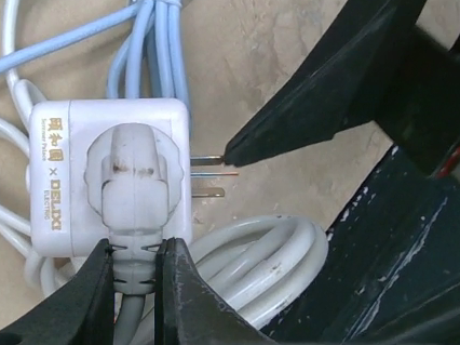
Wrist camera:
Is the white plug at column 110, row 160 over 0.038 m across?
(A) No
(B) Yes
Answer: B
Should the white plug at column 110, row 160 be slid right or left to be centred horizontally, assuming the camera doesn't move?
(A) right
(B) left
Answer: A
